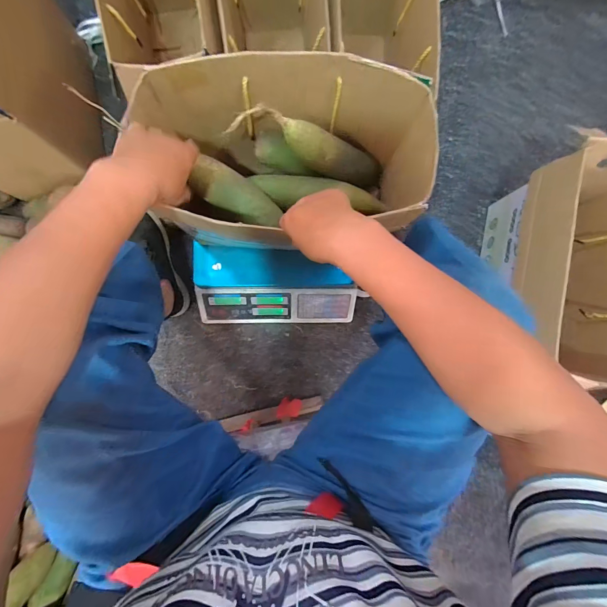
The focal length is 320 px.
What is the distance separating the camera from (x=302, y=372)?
0.753 m

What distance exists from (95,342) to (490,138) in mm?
929

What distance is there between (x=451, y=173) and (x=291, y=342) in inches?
22.08

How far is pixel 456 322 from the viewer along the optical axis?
243 mm

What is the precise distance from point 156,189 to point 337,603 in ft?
1.157

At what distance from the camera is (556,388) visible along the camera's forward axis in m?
0.212

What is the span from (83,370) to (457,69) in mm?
965

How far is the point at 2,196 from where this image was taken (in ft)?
2.165

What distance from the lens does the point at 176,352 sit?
72.7cm

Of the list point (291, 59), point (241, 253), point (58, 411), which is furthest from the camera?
point (241, 253)

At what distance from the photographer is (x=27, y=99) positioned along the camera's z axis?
52.6 cm

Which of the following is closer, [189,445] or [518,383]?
[518,383]

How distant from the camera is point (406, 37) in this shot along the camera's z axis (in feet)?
2.010

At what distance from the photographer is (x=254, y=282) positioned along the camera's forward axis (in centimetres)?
65.3

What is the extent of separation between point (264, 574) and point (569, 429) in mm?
246

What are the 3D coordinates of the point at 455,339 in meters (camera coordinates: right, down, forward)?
(0.118, 0.028, 0.246)

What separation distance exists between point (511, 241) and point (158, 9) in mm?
939

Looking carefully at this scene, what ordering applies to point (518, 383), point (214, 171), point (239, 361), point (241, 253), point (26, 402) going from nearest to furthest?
point (26, 402), point (518, 383), point (214, 171), point (241, 253), point (239, 361)

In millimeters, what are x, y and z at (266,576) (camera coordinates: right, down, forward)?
(-29, 213, 246)

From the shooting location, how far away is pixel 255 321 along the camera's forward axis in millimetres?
706

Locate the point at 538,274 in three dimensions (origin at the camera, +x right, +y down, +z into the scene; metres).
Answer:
(0.388, -0.048, 0.523)

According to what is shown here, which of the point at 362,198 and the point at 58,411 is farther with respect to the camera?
the point at 362,198

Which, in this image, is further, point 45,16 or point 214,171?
point 45,16
